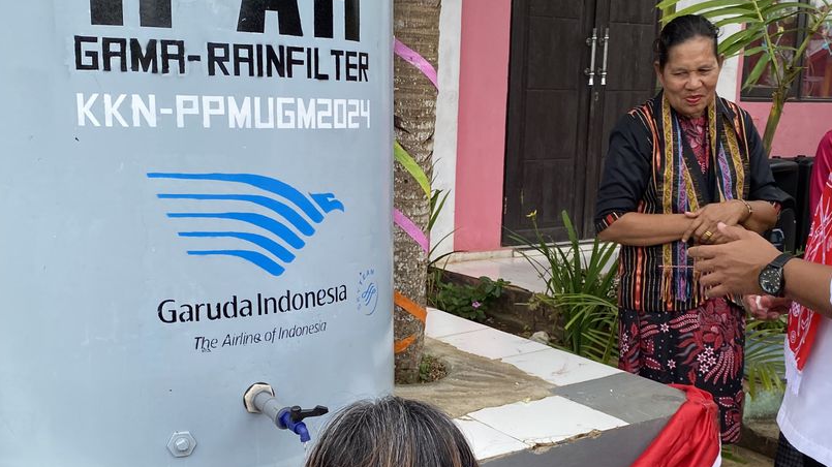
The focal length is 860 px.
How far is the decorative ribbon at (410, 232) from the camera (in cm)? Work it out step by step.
Edges: (392, 211), (429, 247)
Physical size: about 16.5 cm
Size in pixels = sqrt((429 - 392)^2 + (247 - 211)^2) = 52 px
Distance from the camera = focal length * physical size / size in pixels = 860 * 16.5 / 52 = 272.9 cm
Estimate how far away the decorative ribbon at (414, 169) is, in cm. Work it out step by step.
Edges: (393, 146), (430, 190)
Physical size: about 18.0 cm
Size in pixels = sqrt((430 - 393)^2 + (190 - 146)^2) = 57 px
Distance from the camera = focal length * physical size / size in pixels = 860 * 18.0 / 57 = 271.6 cm
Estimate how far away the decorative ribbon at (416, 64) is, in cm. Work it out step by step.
Edges: (393, 43), (438, 79)
Physical size: about 17.8 cm
Size in pixels = sqrt((438 - 393)^2 + (79 - 43)^2) = 58 px
Distance from the camera = focal length * physical size / size in pixels = 860 * 17.8 / 58 = 263.9 cm
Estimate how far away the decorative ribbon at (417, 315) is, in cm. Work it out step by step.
Edges: (396, 289), (396, 354)
Physical size: about 21.0 cm
Size in pixels = 354 - 289 = 65 px
Distance from the camera = focal length * physical size / size in pixels = 860 * 21.0 / 65 = 277.8 cm
